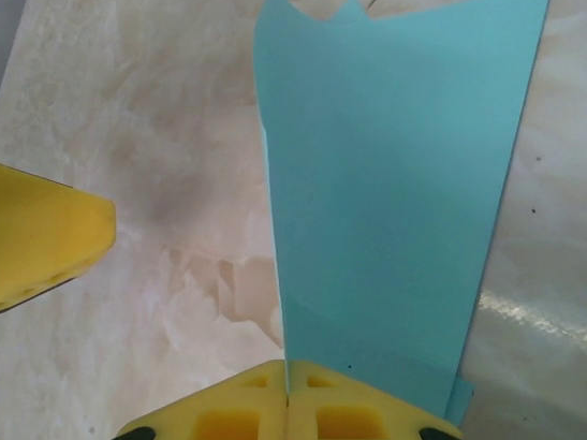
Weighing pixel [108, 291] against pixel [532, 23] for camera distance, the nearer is pixel [532, 23].
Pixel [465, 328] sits 4 inches from the camera.
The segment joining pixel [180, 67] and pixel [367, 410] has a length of 8 inches.
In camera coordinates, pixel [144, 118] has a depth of 9 inches.
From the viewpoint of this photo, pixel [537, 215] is 4 inches away.
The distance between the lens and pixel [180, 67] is 8 inches.
